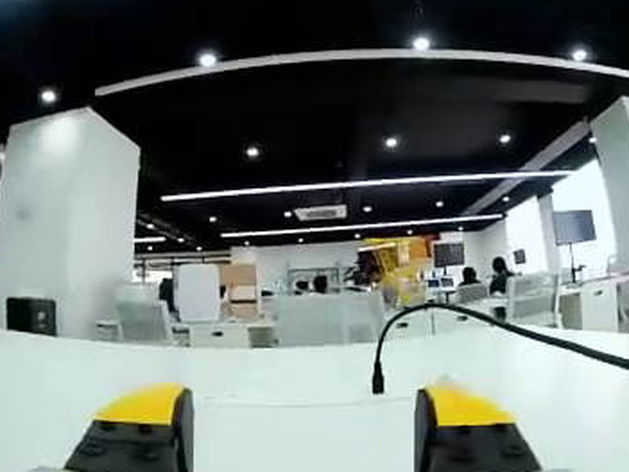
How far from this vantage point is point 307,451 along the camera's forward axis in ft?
1.010

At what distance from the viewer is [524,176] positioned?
5.305 meters

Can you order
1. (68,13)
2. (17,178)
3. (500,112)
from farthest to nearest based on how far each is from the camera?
(500,112) → (17,178) → (68,13)

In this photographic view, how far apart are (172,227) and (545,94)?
5.282 metres

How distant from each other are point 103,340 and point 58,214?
1057 mm

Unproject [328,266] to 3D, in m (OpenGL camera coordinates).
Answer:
(0.216, -0.461, -5.682)

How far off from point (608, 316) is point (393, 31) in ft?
9.295

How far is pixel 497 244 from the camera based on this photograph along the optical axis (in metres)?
5.839

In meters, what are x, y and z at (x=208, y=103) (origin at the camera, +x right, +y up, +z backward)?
(-1.086, 1.355, -3.616)

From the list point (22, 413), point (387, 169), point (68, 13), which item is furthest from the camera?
point (387, 169)

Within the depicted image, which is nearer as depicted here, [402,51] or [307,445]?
[307,445]

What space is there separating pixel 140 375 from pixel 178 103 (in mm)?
3495

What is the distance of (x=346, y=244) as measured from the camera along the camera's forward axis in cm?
588.1

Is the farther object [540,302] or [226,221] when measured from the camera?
[226,221]

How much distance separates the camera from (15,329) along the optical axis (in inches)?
78.45

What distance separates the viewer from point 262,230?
5527mm

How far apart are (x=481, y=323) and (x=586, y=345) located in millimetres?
1878

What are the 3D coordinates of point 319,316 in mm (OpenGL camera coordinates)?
(23, -335, -1548)

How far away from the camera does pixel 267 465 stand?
0.913 ft

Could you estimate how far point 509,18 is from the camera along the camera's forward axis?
8.041ft

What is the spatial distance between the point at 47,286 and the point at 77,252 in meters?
0.378

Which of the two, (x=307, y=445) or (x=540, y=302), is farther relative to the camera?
(x=540, y=302)

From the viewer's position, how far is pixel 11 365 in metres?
0.547
